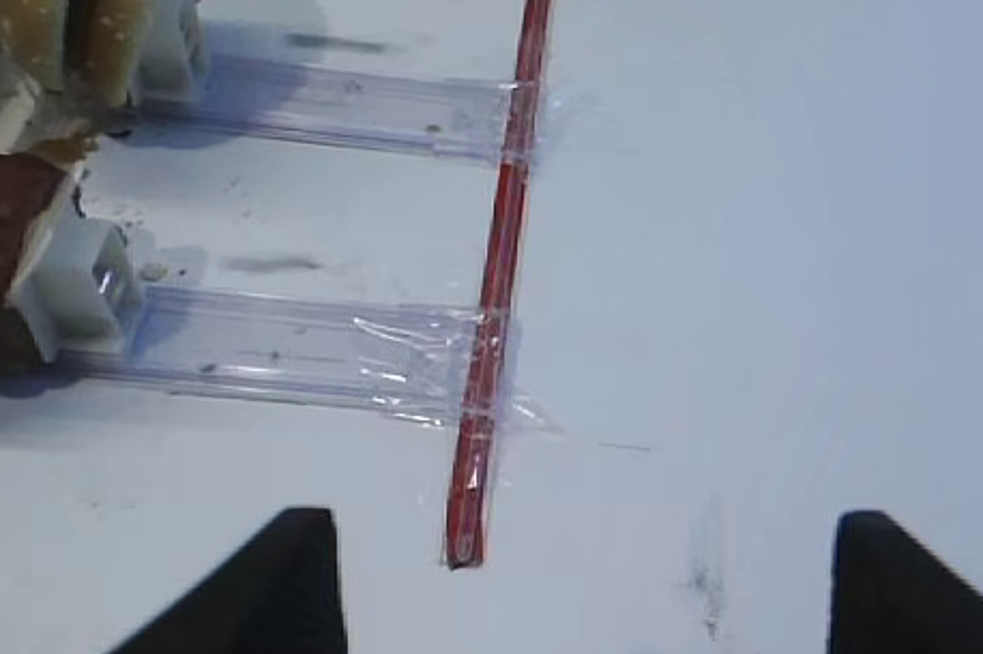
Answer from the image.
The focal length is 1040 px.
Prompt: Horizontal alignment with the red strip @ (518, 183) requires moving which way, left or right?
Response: Left.

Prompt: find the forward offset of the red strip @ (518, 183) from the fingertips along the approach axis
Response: 25.3cm.

